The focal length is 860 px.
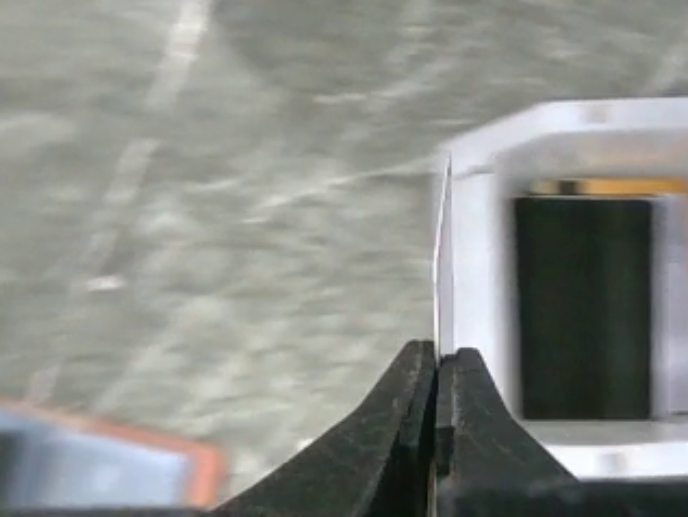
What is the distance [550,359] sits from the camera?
0.319 m

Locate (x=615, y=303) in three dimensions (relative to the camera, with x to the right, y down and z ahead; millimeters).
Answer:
(104, 17, 318)

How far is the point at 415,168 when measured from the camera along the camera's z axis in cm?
35.7

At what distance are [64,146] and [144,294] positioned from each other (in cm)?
7.5

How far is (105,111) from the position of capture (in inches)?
15.33

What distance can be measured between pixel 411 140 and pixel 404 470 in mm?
279

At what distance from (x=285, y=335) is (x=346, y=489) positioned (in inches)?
10.97

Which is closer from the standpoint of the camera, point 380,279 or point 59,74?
point 380,279

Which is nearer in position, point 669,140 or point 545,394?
point 669,140

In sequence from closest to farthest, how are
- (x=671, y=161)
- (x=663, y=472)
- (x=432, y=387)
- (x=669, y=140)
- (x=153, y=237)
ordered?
(x=432, y=387), (x=663, y=472), (x=669, y=140), (x=671, y=161), (x=153, y=237)

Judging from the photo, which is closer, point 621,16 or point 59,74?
point 621,16

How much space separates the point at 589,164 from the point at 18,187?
0.245 meters

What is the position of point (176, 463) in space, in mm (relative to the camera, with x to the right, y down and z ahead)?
(-67, 84, 362)

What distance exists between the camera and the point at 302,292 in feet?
1.189

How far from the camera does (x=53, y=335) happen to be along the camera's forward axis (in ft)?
1.256

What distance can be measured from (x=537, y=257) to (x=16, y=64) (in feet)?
0.806

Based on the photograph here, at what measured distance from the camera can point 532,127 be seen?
278 millimetres

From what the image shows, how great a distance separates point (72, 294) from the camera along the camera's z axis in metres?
0.383

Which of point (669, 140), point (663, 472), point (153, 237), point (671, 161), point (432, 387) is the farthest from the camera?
point (153, 237)

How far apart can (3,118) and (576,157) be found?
0.253 m

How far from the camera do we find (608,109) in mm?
267

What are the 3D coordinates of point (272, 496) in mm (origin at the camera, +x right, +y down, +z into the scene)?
(-7, 23, 84)

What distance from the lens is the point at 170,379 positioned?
37.0 centimetres
